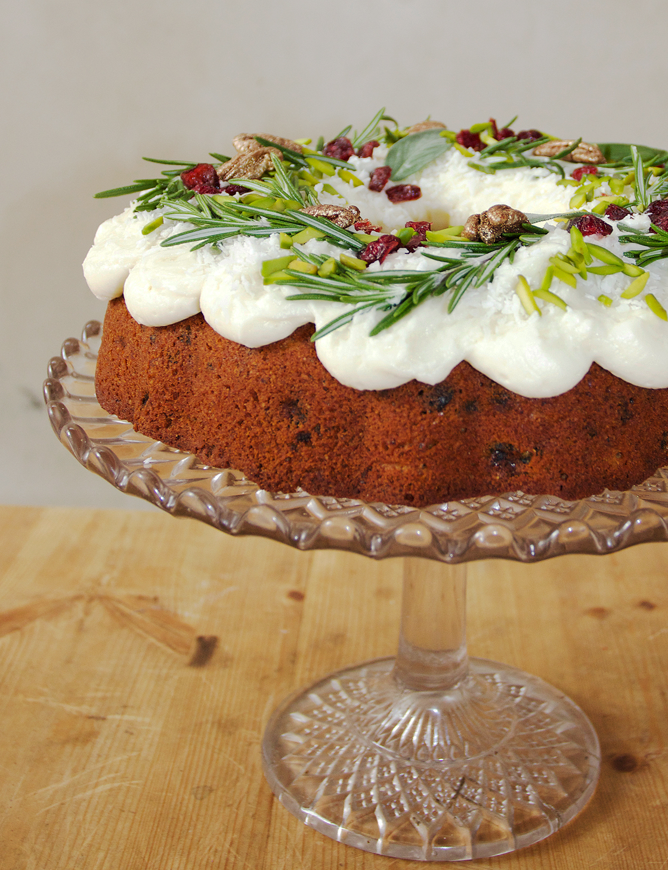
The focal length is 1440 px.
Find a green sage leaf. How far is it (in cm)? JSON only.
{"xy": [416, 153], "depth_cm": 61.0}
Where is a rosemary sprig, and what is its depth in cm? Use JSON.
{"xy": [414, 281], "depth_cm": 47.7}
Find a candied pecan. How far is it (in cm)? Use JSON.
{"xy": [575, 155], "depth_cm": 61.4}
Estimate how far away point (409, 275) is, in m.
0.475
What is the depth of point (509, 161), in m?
0.607
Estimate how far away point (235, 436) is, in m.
0.508
